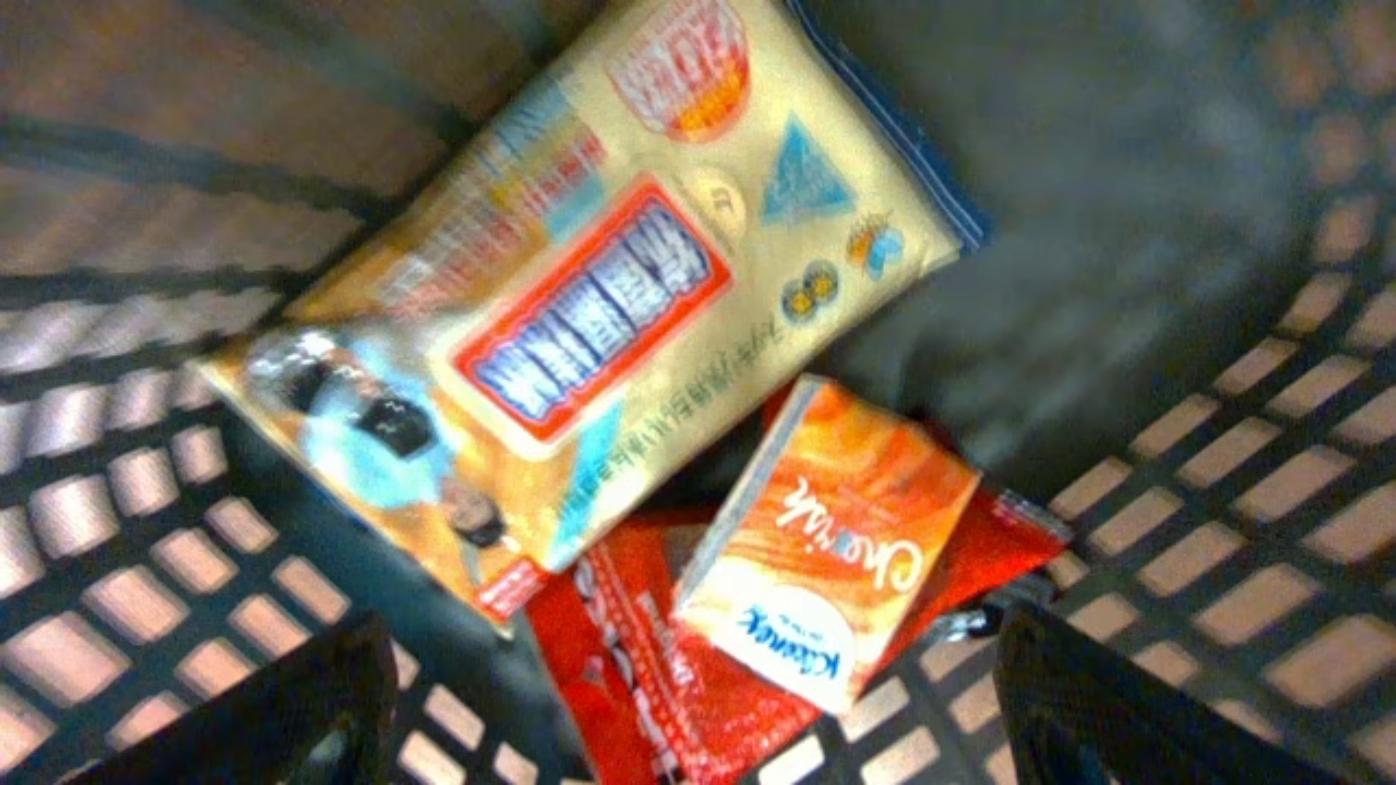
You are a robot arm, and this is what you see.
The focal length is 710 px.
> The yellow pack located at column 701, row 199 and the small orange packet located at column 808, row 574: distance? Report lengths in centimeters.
11.4
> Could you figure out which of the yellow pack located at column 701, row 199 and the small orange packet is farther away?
yellow pack
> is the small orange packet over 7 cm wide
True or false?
False.
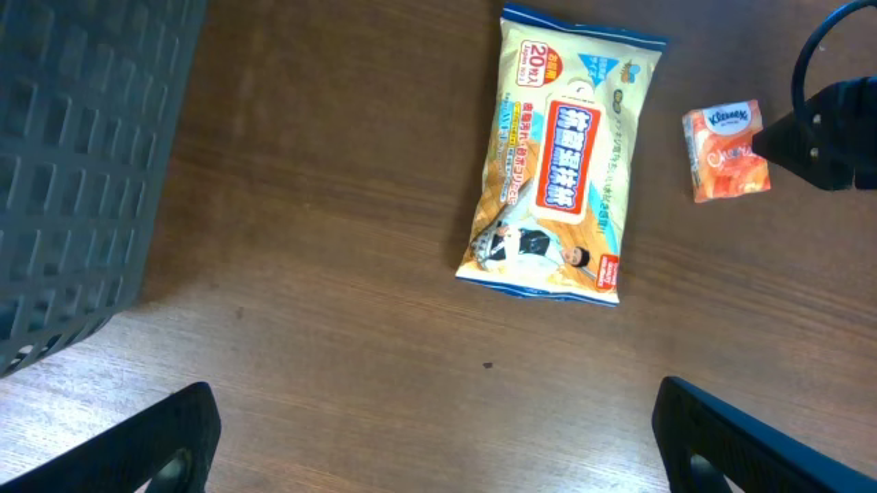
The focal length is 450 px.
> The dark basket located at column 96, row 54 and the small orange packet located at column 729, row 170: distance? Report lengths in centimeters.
44.4
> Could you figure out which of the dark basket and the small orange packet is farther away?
small orange packet
